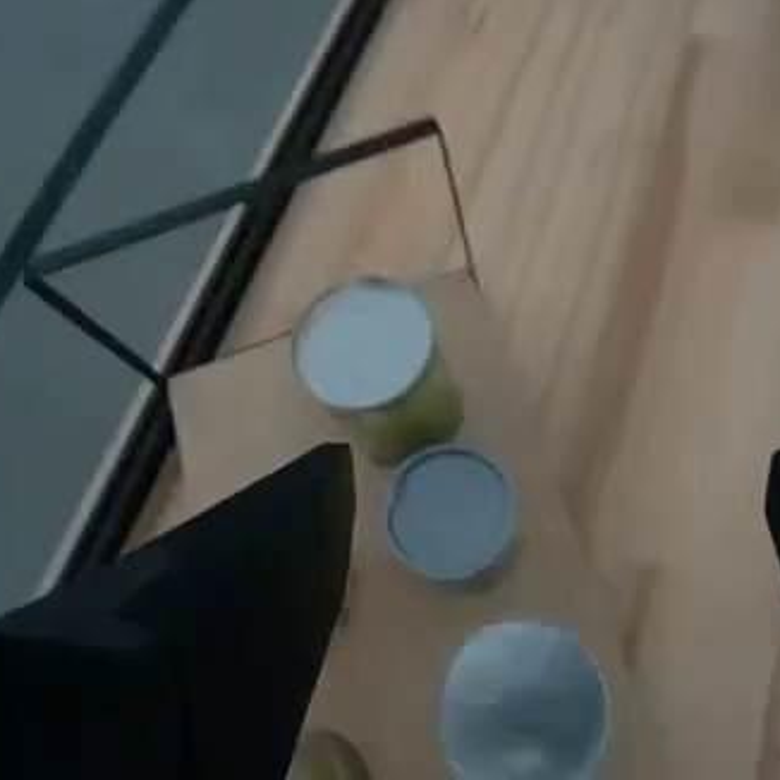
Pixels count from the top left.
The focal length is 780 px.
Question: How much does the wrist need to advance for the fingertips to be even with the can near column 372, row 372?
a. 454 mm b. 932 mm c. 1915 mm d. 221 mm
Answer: d

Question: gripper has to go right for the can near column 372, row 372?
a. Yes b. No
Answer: b

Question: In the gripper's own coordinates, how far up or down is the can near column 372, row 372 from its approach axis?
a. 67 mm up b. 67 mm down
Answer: b

